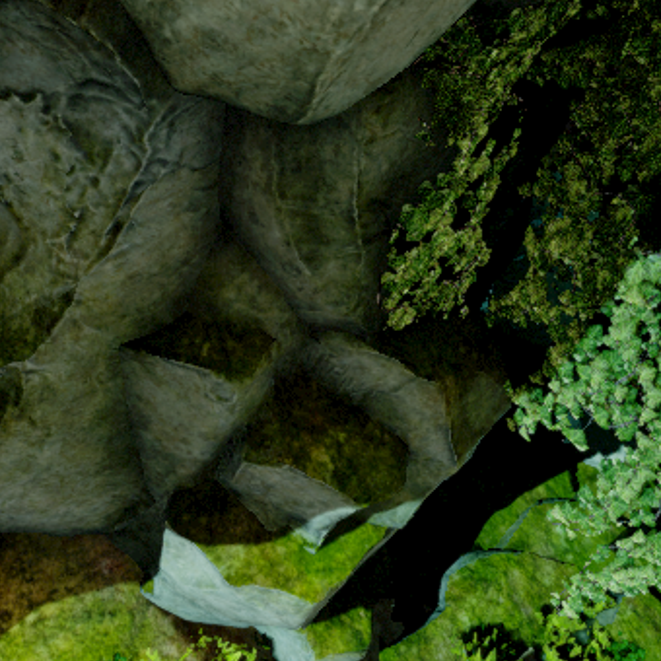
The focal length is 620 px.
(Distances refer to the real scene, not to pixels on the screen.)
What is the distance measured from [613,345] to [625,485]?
3.86ft

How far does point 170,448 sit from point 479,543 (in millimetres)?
7176

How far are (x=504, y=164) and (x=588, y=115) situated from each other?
1.09m

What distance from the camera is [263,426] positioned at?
6394 millimetres

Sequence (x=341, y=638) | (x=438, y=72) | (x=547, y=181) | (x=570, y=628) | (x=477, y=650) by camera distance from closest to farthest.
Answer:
(x=438, y=72)
(x=547, y=181)
(x=341, y=638)
(x=477, y=650)
(x=570, y=628)

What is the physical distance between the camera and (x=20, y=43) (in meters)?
3.73

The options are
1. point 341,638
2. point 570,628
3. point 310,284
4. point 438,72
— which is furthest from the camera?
point 570,628

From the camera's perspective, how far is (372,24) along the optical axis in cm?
321

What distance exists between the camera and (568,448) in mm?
13675

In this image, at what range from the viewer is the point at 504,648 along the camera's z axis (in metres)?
10.6

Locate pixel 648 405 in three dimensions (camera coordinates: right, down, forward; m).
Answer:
(2.53, 0.55, 5.28)

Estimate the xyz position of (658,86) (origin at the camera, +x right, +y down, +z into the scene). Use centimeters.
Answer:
(251, -190, 468)

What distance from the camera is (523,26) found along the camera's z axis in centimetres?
459

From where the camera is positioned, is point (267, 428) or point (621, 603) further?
point (621, 603)

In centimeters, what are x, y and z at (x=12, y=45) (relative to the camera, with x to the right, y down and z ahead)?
(-209, -187, 375)

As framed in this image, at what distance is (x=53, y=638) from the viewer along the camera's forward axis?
749 centimetres

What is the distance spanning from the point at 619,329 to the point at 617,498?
152 centimetres

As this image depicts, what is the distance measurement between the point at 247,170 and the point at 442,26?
1919mm

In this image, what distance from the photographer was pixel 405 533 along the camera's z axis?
1137 cm

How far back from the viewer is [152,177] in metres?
4.78

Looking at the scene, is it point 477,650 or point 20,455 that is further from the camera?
point 477,650

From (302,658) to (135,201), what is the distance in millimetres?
6294
